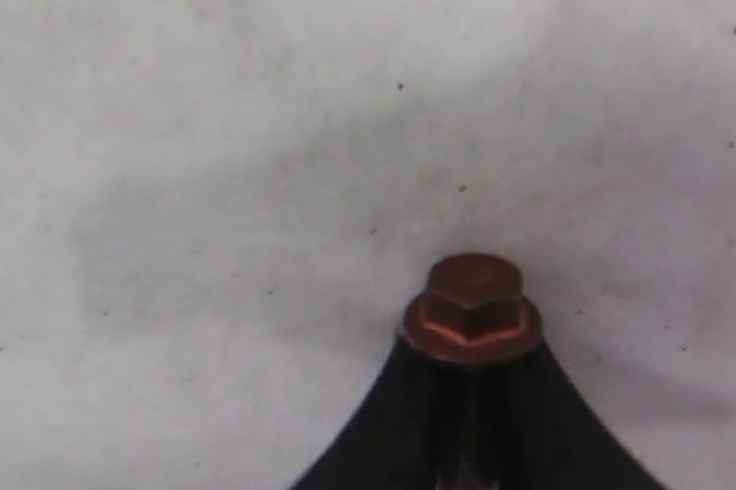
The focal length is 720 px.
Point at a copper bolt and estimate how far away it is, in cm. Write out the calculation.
Position in the image: (471, 309)
Opposite edges: (407, 310), (538, 310)
Size in pixels = 538 − 407 = 131 px
Real size ≈ 2.0 cm
Depth = focal length × real size / size in pixels = 720 × 2.0 / 131 = 11.0 cm
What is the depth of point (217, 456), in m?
0.13
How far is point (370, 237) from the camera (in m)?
0.11
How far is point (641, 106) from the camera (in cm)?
10.9
